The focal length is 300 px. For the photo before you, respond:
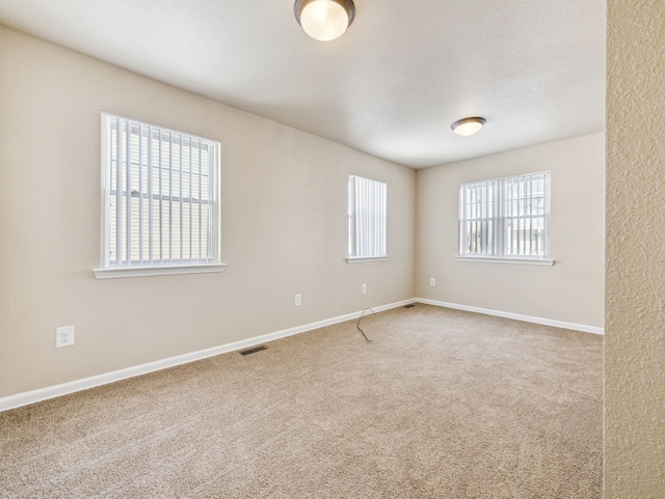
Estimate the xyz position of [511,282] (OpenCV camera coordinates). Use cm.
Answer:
(246, 46, 412)

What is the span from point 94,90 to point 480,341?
4017 millimetres

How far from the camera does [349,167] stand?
4082mm

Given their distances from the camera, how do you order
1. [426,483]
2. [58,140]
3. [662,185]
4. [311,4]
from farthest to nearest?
[58,140] > [311,4] > [426,483] > [662,185]

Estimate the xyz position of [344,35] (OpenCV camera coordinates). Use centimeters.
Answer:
(7, -134, 189)

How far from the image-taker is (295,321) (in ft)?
11.3

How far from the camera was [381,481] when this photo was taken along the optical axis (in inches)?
52.2

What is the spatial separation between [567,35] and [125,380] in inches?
150

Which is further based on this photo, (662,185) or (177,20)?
(177,20)

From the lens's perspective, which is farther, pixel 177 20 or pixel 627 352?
pixel 177 20

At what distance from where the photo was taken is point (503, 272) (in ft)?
13.8

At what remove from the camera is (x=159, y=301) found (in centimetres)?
246

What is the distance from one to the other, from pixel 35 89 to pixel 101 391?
2054mm

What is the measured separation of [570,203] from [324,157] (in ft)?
9.97

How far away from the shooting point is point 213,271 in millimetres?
2766

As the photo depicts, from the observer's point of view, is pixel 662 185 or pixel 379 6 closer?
pixel 662 185

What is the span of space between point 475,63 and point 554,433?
2.41 metres

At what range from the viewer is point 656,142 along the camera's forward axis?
0.58m

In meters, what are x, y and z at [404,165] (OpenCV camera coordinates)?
(1.18, -1.38, 4.93)

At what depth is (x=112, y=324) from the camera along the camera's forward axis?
2238 mm

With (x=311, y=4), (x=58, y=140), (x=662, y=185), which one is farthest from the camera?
(x=58, y=140)

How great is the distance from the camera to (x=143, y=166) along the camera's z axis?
7.76ft

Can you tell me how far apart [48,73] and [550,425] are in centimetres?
382
